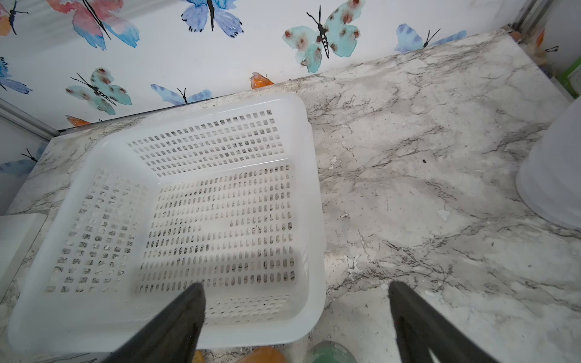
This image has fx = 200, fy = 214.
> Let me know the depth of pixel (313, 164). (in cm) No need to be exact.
Roughly 22 cm
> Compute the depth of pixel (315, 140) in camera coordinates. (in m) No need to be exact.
Roughly 0.36 m
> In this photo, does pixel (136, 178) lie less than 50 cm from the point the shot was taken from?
Yes
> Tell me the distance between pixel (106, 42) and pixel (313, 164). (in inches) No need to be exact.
Roughly 19 in
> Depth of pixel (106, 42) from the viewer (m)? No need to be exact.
Roughly 0.40 m
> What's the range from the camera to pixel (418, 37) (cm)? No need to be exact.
Roughly 39 cm
